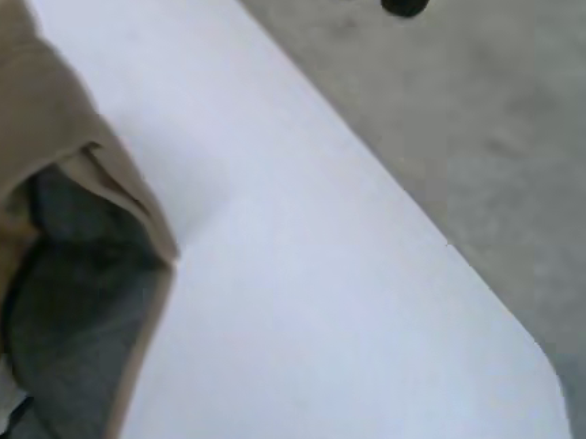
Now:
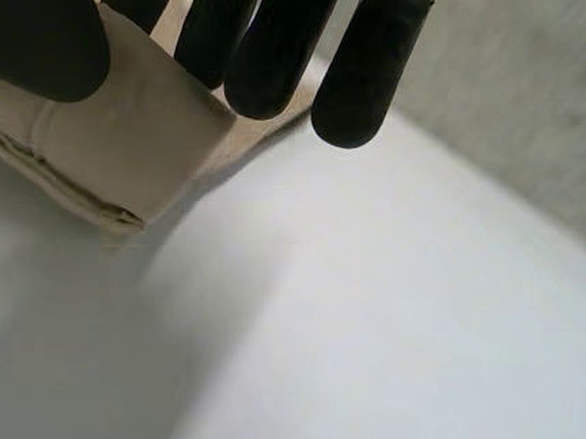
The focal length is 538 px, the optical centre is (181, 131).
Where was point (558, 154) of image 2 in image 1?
[471, 176]
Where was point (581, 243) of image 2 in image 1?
[468, 264]
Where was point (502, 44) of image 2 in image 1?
[446, 54]
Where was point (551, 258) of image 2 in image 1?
[429, 280]
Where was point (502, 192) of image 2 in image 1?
[408, 201]
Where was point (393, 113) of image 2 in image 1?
[323, 100]
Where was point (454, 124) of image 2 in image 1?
[380, 124]
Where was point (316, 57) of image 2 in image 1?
[258, 26]
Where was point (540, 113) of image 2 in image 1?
[464, 132]
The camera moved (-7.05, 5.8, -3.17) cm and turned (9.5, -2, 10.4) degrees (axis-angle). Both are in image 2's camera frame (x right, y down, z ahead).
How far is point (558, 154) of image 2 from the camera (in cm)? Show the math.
Match in image 1: (471, 176)
Lens distortion: small
With the camera's turn undone = (471, 176) rotated by (-9.5, 2, -10.4) degrees = (514, 211)
Parallax in y = 211 - 154 = 57 px
Pixels from centre = 211 - 131 = 80 px
Depth = (focal length * move down - pixels from centre * move ahead) / parallax = (538 * 5.8 - 80 * (-3.17)) / 57 = (3120.4 - (-253.6)) / 57 = 3374 / 57 = 59.2 cm
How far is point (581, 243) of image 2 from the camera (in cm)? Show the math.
Match in image 1: (468, 264)
Lens distortion: small
With the camera's turn undone = (468, 264) rotated by (-9.5, 2, -10.4) degrees = (537, 306)
Parallax in y = 306 - 243 = 63 px
Pixels from centre = 306 - 131 = 175 px
Depth = (focal length * move down - pixels from centre * move ahead) / parallax = (538 * 5.8 - 175 * (-3.17)) / 63 = (3120.4 - (-554.75)) / 63 = 3675.15 / 63 = 58.3 cm
